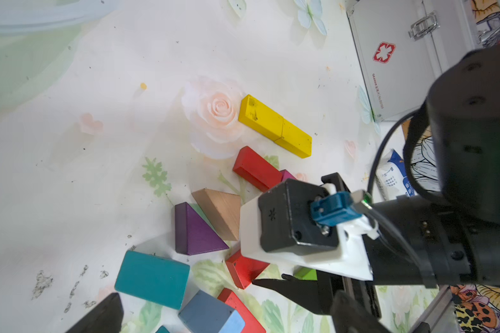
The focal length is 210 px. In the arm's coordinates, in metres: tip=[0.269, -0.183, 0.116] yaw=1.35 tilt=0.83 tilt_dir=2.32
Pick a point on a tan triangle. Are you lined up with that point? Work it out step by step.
Tan triangle: pixel (220, 204)
Where the gripper would land if lowered straight down: (175, 274)
Offset right in the image ~ 0.043 m
Offset up in the image ~ 0.052 m
Image right, in the arm's axes = (cos(yaw), sin(yaw)) = (cos(1.35), sin(1.35)) = (0.219, 0.976)
Image up, in the arm's axes = (-sin(yaw), cos(yaw)) = (-0.976, 0.219)
Move = offset right * image right + offset up * image up = 0.043 * (0.219, 0.976) + 0.052 * (-0.976, 0.219) = (-0.041, 0.053) m
New position = tip + move = (0.269, -0.183) + (-0.041, 0.053) = (0.228, -0.130) m
Distance to move = sqrt((-0.041)**2 + 0.053**2) = 0.067 m
Lined up (within 0.02 m)? 0.067 >= 0.02, so no
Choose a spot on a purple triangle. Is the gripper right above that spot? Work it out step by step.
Purple triangle: pixel (197, 239)
Where the gripper would land if lowered straight down: (175, 274)
Offset right in the image ~ 0.019 m
Offset up in the image ~ 0.024 m
Image right, in the arm's axes = (cos(yaw), sin(yaw)) = (cos(1.35), sin(1.35)) = (0.219, 0.976)
Image up, in the arm's axes = (-sin(yaw), cos(yaw)) = (-0.976, 0.219)
Move = offset right * image right + offset up * image up = 0.019 * (0.219, 0.976) + 0.024 * (-0.976, 0.219) = (-0.019, 0.024) m
New position = tip + move = (0.269, -0.183) + (-0.019, 0.024) = (0.250, -0.159) m
Distance to move = sqrt((-0.019)**2 + 0.024**2) = 0.031 m
Lined up (within 0.02 m)? 0.031 >= 0.02, so no
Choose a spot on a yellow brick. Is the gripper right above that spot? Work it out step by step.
Yellow brick: pixel (259, 117)
Where the gripper would land if lowered straight down: (175, 274)
Offset right in the image ~ 0.105 m
Offset up in the image ~ 0.158 m
Image right, in the arm's axes = (cos(yaw), sin(yaw)) = (cos(1.35), sin(1.35)) = (0.219, 0.976)
Image up, in the arm's axes = (-sin(yaw), cos(yaw)) = (-0.976, 0.219)
Move = offset right * image right + offset up * image up = 0.105 * (0.219, 0.976) + 0.158 * (-0.976, 0.219) = (-0.131, 0.137) m
New position = tip + move = (0.269, -0.183) + (-0.131, 0.137) = (0.138, -0.046) m
Distance to move = sqrt((-0.131)**2 + 0.137**2) = 0.190 m
Lined up (within 0.02 m)? 0.190 >= 0.02, so no
